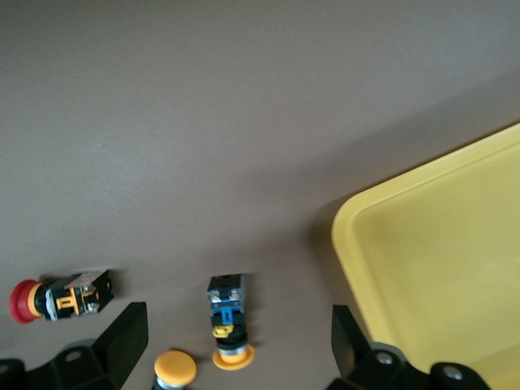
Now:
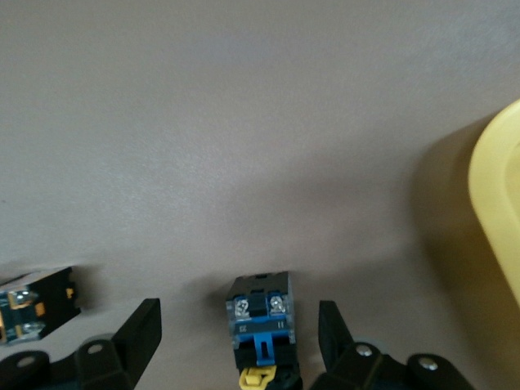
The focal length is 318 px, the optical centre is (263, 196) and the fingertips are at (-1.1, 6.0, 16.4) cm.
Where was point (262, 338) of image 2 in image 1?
[226, 311]
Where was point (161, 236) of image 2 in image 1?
[166, 252]
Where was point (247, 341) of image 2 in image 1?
[217, 312]
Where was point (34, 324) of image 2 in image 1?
[94, 304]
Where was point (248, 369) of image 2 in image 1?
[217, 326]
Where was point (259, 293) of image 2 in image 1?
[224, 287]
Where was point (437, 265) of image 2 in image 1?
[323, 270]
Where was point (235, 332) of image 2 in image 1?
[211, 307]
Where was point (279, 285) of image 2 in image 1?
[235, 283]
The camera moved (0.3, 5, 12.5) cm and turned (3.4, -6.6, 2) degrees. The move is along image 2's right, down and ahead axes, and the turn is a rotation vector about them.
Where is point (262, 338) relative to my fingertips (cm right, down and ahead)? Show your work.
Same point in image 1: (226, 311)
Lens distortion: small
With the camera's turn undone = (226, 311) rotated by (-3.4, 6.6, -2) degrees = (267, 333)
Disparity in x = 267 - 262 = 5 px, too small to triangulate
Depth ≈ 14.4 cm
Right of the camera = (x - centre x) × depth / focal length = (262 - 263) × 14.4 / 318 = 0.0 cm
Down from the camera = (y - centre y) × depth / focal length = (338 - 196) × 14.4 / 318 = 6.4 cm
Offset = (right, down, depth) - fingertips = (0.0, 6.4, 14.4) - (-1.1, 6.0, 16.4) = (1.1, 0.4, -2.0) cm
Would the fingertips close on that exact spot? yes
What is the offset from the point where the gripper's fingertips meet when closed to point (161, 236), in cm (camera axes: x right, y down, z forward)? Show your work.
Same point in image 1: (166, 252)
Lens distortion: small
With the camera's turn undone = (166, 252) rotated by (-3.4, 6.6, -2) degrees = (206, 273)
Disparity in x = 206 - 161 = 45 px
Pixels from centre = 206 - 263 = -57 px
Depth = (focal length × move right - pixels from centre × move ahead) / disparity = (318 × 0.3 - (-57) × 12.5) / 45 = (95.4 - (-712.5)) / 45 = 807.9 / 45 = 18.0 cm
Right of the camera = (x - centre x) × depth / focal length = (161 - 263) × 18.0 / 318 = -5.8 cm
Down from the camera = (y - centre y) × depth / focal length = (236 - 196) × 18.0 / 318 = 2.3 cm
Offset = (right, down, depth) - fingertips = (-5.8, 2.3, 18.0) - (-1.1, 6.0, 16.4) = (-4.7, -3.7, 1.6) cm
Would the fingertips close on that exact spot? no
